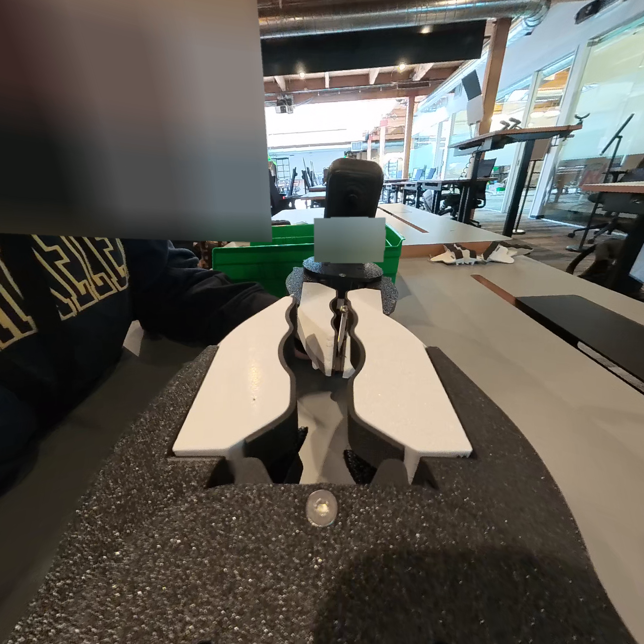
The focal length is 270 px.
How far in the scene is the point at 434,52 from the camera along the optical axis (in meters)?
4.05

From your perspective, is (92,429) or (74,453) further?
(92,429)

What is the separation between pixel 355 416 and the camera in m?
0.07

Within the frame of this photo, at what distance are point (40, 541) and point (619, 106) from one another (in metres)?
6.05

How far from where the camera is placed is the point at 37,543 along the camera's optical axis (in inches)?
6.39

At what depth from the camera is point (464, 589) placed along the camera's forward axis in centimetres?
4.0

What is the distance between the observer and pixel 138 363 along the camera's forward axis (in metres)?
0.33

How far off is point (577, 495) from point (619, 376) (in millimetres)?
175

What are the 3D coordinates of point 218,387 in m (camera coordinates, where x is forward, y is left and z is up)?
(0.078, 0.030, -0.019)

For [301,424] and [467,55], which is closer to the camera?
[301,424]

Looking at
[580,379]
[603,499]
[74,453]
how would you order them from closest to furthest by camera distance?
[603,499] < [74,453] < [580,379]

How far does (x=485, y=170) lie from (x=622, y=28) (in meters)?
2.26

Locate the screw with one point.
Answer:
[339,334]

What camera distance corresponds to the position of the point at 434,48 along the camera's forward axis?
4028 millimetres

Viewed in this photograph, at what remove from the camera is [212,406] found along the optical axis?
0.236ft

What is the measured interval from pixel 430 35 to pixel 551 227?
336.6 cm

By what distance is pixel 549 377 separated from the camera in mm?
265

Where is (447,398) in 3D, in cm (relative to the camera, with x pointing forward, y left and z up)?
(7.4, -3.4, -2.1)
